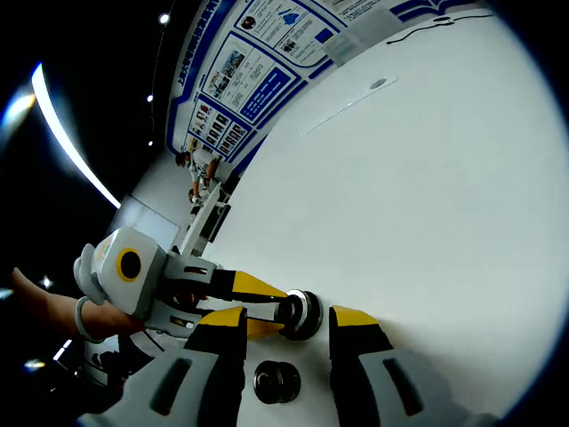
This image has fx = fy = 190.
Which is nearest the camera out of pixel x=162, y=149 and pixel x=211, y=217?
Pixel x=211, y=217, by the look of it.

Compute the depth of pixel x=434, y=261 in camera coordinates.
Roughly 0.09 m.

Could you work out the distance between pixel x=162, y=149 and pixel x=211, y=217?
It's about 3.47 m.

